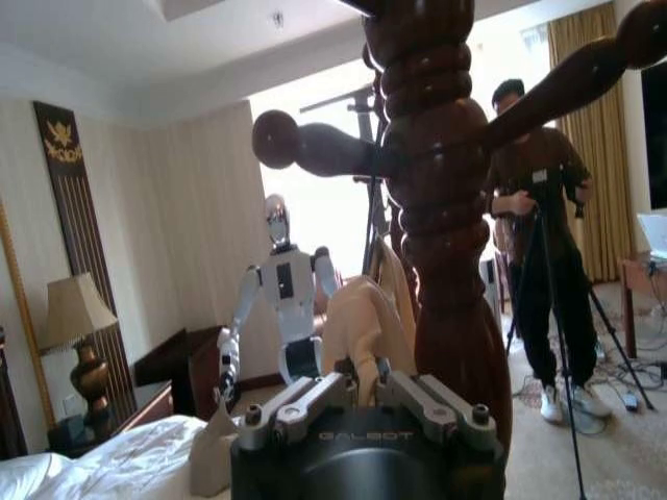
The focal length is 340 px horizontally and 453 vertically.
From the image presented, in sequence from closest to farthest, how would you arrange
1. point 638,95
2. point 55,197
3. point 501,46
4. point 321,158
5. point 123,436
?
point 321,158 < point 123,436 < point 55,197 < point 638,95 < point 501,46

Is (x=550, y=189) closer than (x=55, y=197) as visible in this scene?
Yes

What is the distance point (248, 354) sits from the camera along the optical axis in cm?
372.1

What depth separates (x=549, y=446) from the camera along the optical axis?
2076mm

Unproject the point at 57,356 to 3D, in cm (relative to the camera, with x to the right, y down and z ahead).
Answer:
(-189.6, 50.9, 228.2)

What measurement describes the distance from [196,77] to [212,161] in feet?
2.075

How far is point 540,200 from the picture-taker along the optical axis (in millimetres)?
1892

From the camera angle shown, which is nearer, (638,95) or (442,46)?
(442,46)

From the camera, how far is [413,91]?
27.2cm

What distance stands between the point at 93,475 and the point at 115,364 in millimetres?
1483

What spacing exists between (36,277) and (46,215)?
1.140 ft

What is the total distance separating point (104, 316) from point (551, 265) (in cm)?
282.2

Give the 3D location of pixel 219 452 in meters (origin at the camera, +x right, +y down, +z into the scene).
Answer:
(-0.461, 0.576, 1.323)

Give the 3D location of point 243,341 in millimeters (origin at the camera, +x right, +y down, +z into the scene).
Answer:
(-1025, 692, 3710)

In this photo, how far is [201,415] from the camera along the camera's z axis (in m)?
3.035

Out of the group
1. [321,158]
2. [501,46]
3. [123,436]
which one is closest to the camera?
[321,158]

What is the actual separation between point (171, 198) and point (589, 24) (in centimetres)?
484.1

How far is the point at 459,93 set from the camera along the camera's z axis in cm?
26.6

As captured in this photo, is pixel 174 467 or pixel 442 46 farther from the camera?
pixel 174 467

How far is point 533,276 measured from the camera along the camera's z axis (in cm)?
210.2

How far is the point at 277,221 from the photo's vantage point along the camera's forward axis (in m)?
1.836

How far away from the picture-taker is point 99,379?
2.262 meters

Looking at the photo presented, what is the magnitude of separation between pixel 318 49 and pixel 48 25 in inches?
79.89
